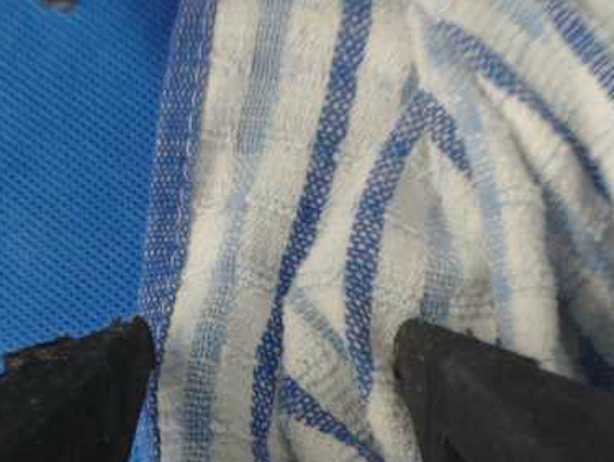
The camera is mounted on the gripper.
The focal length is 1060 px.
Using depth, how far is point 292,95 from point 593,17 in cm? No need to be exact.
Roughly 5 centimeters.
What's the z-distance of point 185,328 from the camera in cm? No need to be exact.
About 17 centimeters from the camera.
what is distance of point 321,41 to the camera
[cm] No need to be exact.
About 18 centimeters.
How far is point 136,300 away from point 5,0 in cm? No need to be exact.
Somewhere around 6 centimeters.
Give me the range from the camera to point 5,0. [cm] No need to be exact.
That's 19 centimeters.
Depth reading at point 292,95 in cm? No need to be exact.
18 centimeters, roughly.
What depth does the camera see point 136,300 at in cm? No need to be exact.
Close to 18 centimeters.
how far is it point 185,328 to point 76,49
[cm] No need to be exact.
approx 5 centimeters
